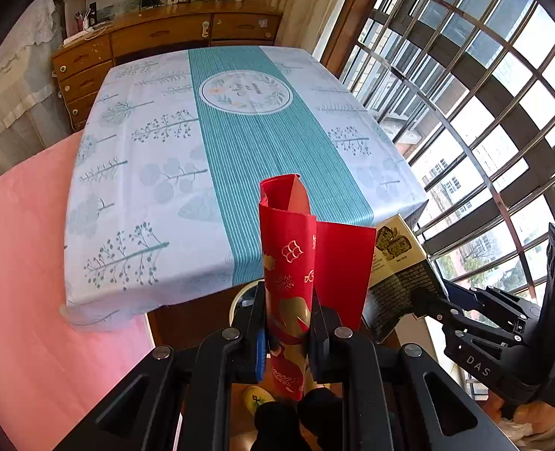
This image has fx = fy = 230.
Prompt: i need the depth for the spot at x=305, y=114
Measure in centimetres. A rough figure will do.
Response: 45 cm

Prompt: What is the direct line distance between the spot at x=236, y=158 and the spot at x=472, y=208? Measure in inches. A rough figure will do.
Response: 28 in

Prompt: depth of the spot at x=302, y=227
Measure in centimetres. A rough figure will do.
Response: 8 cm

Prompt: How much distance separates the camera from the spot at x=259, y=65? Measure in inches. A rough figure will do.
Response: 21 in

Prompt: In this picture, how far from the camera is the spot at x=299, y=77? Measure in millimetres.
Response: 528 mm

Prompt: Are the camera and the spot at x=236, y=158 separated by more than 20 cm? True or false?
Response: true

